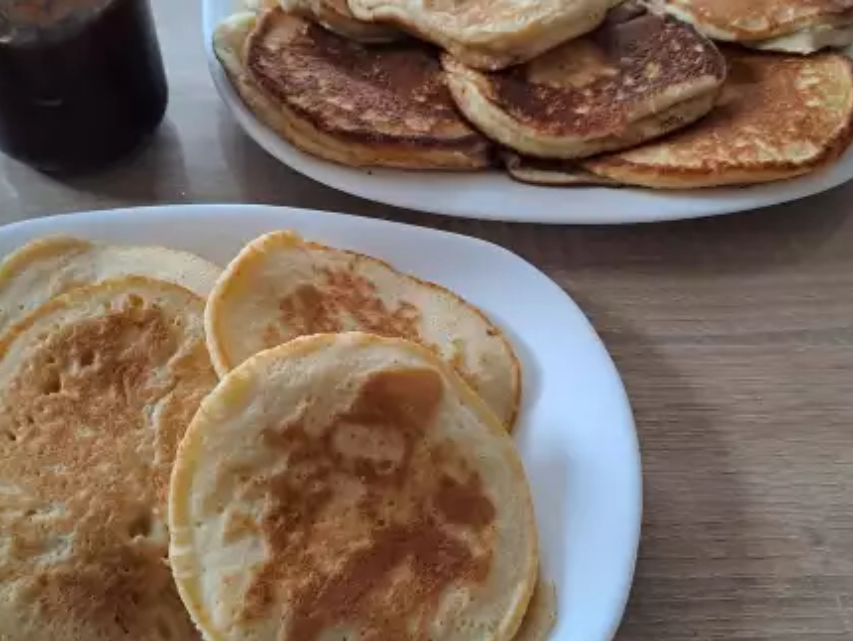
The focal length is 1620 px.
How far is the browned pancake surface at 358,86 away from the pancake edge at 300,243? -> 8.3 cm
